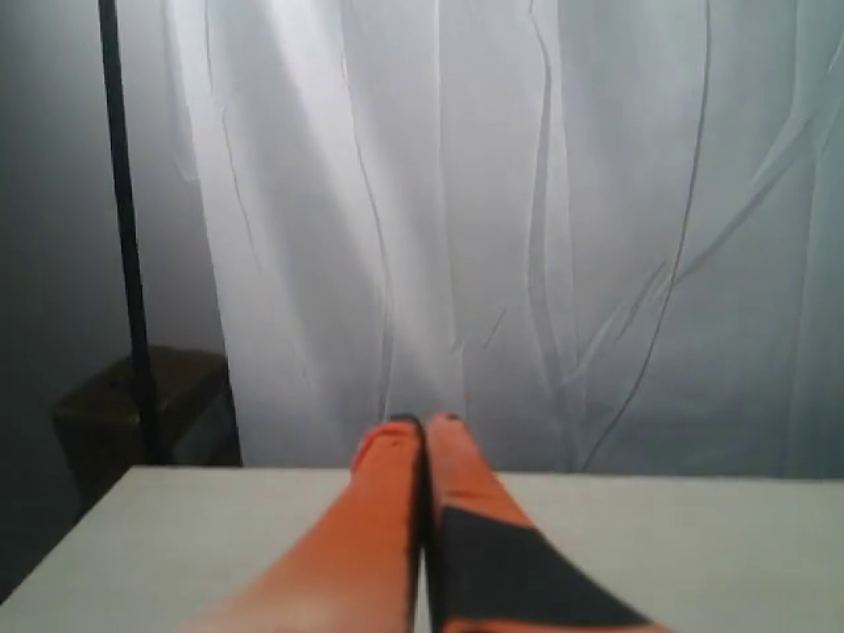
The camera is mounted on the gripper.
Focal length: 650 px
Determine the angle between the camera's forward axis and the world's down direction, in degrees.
70°.
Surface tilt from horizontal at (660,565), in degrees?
0°.
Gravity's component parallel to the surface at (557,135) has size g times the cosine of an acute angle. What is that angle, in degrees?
3°.
